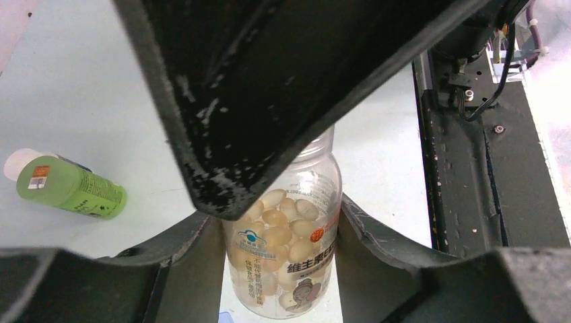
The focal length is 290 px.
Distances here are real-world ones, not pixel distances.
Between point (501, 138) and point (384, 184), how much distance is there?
0.149 m

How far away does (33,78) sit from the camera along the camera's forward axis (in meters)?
0.508

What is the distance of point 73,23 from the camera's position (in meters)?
0.547

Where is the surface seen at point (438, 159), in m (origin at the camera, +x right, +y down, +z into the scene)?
(0.182, -0.002, 0.347)

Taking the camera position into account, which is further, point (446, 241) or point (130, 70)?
point (130, 70)

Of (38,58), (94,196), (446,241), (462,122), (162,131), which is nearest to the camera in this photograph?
(446,241)

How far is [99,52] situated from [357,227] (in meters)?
0.581

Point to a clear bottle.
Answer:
(285, 249)

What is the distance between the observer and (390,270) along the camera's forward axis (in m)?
0.068

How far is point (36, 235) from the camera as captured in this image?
0.390 metres

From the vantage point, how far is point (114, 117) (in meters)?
0.446

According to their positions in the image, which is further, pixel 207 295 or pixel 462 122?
pixel 462 122

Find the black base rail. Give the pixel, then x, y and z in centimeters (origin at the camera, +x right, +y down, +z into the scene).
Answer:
(471, 175), at (21.4, 1.6, 33.4)

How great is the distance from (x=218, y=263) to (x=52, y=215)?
41.5cm

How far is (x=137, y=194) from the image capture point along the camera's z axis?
391 millimetres

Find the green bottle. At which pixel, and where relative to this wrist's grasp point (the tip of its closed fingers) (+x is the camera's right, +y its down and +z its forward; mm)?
(67,188), offset (-231, 9, 154)

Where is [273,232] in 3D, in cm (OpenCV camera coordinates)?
(-0.5, 2.5, 10.3)

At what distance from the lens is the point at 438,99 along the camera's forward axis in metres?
0.369

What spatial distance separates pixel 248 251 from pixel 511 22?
0.361 m

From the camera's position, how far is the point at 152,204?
382 mm
